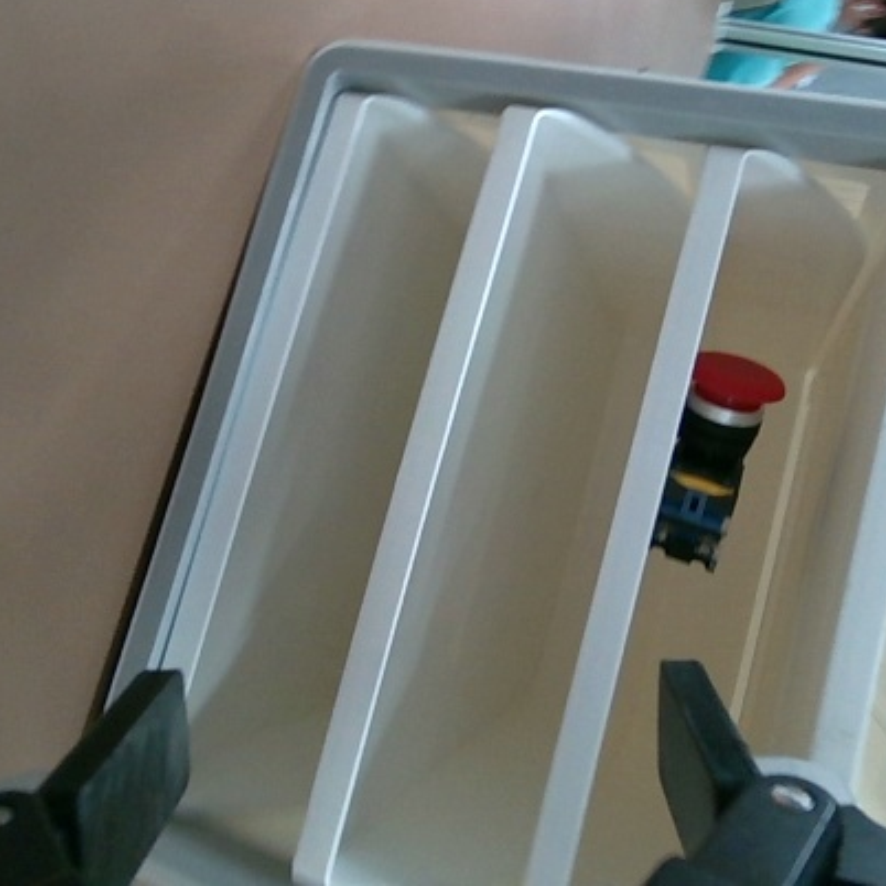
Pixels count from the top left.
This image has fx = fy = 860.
How far does the arm still need to advance before the fingertips are even with the red-capped button at pixel (721, 459) in cm?
~15.4 centimetres.
Should the jaws be shifted right to match up with the red-capped button at pixel (721, 459)? Answer yes or no.
Yes.
